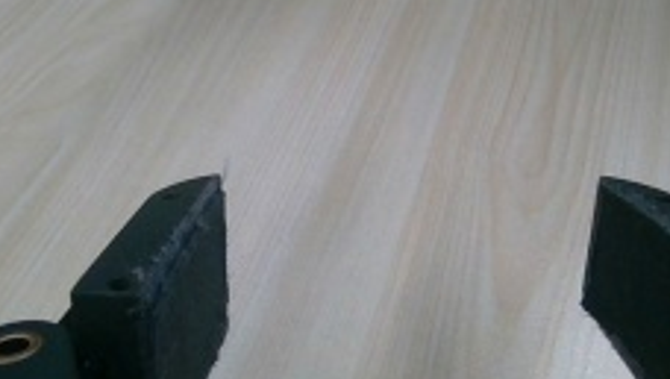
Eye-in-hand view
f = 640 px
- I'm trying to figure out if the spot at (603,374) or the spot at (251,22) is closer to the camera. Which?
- the spot at (603,374)
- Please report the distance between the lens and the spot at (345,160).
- 220mm
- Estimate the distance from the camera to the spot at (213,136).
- 227mm
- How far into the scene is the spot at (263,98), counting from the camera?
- 238mm
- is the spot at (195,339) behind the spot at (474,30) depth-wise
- no
